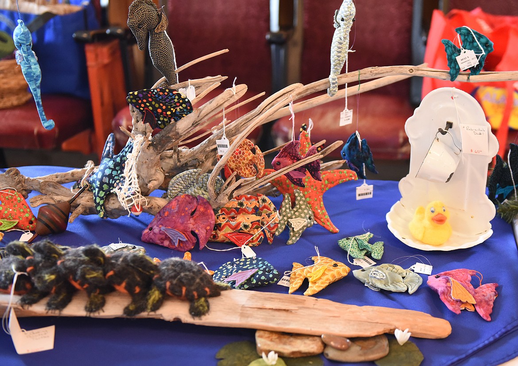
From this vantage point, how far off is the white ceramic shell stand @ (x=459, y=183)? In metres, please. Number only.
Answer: 1.279
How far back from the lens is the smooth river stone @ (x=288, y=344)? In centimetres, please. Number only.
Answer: 103.1
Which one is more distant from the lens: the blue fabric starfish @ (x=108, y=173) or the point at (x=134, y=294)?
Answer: blue fabric starfish @ (x=108, y=173)
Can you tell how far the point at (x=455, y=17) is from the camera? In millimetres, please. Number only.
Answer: 1705
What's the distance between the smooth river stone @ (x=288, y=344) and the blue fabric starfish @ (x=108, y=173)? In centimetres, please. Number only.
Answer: 46.2
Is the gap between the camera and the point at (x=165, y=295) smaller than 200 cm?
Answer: yes
